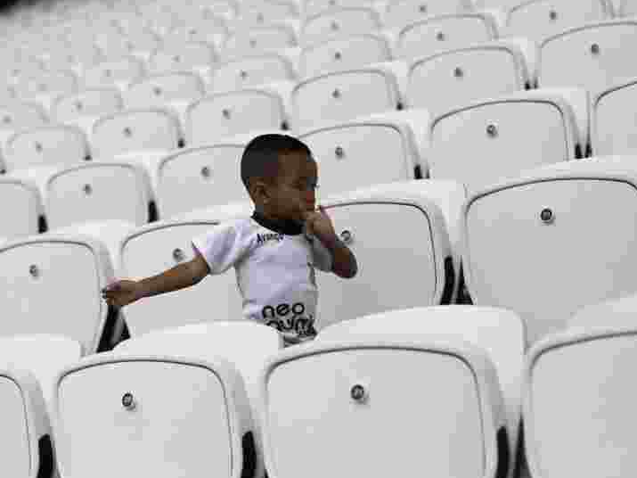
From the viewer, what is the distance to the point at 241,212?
3465 mm

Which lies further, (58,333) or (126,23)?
(126,23)

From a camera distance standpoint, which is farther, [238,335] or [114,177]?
[114,177]

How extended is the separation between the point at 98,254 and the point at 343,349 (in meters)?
1.67

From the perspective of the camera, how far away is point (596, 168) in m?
2.61

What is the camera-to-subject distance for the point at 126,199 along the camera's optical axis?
4374mm

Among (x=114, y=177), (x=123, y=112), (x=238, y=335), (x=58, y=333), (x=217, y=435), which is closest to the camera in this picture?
(x=217, y=435)

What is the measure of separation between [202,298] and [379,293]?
0.60 metres

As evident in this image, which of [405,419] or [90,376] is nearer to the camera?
[405,419]

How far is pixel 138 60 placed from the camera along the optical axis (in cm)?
774

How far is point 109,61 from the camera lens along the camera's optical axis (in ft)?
26.5

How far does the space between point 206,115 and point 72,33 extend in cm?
533

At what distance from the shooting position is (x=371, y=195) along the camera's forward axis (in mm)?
2967

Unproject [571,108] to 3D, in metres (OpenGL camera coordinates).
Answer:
(0.81, 0.42, -3.39)

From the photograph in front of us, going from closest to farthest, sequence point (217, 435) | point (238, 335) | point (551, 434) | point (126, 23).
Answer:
point (551, 434), point (217, 435), point (238, 335), point (126, 23)

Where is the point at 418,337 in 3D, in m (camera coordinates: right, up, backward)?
(0.18, -0.18, -1.95)

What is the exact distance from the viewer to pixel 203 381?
2.20 m

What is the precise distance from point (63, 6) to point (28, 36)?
2.22 m

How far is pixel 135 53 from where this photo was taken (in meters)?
8.44

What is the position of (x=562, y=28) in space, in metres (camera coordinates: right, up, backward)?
(1.14, 0.99, -4.96)

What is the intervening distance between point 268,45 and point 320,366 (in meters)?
5.15

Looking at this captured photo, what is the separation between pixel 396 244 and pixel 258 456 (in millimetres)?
893

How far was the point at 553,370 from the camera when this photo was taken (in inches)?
69.7
